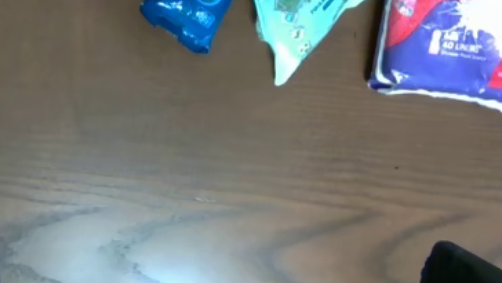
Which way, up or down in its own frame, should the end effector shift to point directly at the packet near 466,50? down
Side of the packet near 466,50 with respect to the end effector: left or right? right
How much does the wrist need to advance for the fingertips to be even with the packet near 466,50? 22.8cm
